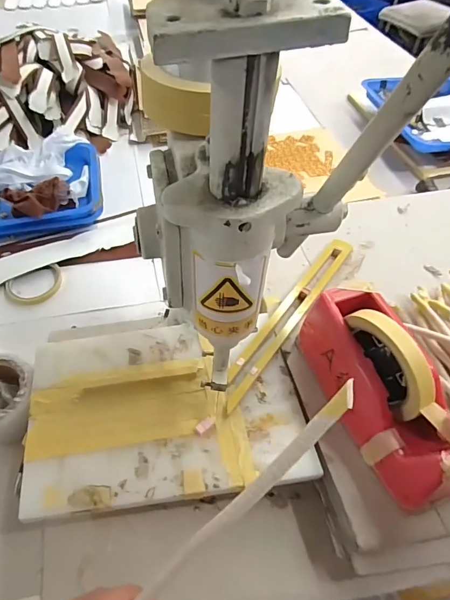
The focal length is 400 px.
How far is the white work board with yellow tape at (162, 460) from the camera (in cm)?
45.4
